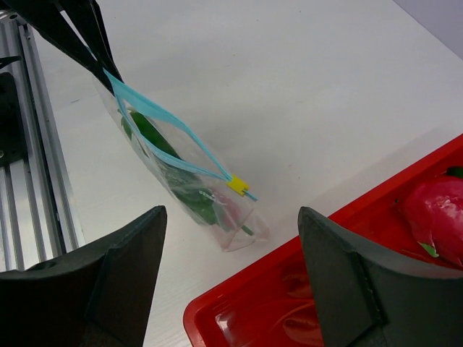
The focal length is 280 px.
To blur out the food @ 431,209 for privacy, which half of the image can stay sharp, left or right?
Options: left | right
Answer:
left
A crop window starts centred on the image; to bring it closer to the food @ 431,209, should it slide right or left?
Options: right | left
Answer:
right
